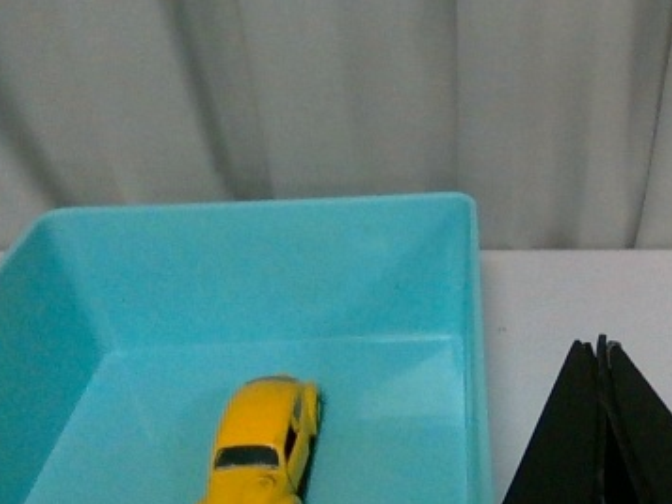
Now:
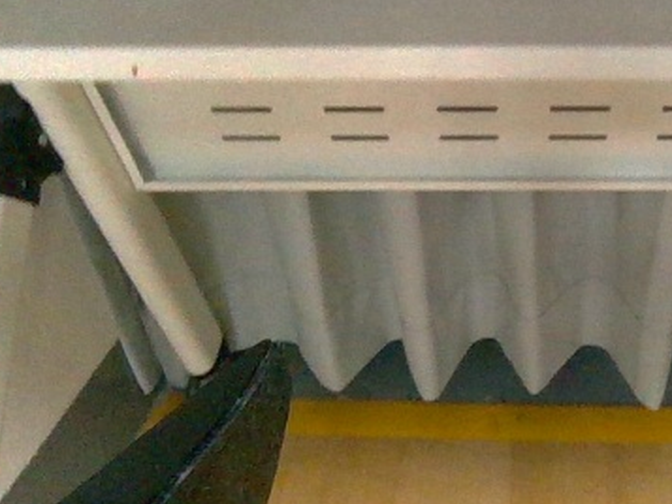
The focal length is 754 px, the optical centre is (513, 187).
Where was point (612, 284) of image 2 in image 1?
hidden
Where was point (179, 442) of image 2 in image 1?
on the gripper
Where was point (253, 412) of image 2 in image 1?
on the gripper
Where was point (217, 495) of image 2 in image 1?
on the gripper
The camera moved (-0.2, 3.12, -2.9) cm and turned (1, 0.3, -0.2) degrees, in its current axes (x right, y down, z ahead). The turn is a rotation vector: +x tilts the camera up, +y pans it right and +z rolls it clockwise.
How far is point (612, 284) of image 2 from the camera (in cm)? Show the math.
In image 1: hidden, so can't triangulate
Depth by eye ≈ 75.6 cm
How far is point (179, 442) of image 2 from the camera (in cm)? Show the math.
In image 1: it moves with the camera, so can't triangulate
Depth by eye ≈ 7.7 cm
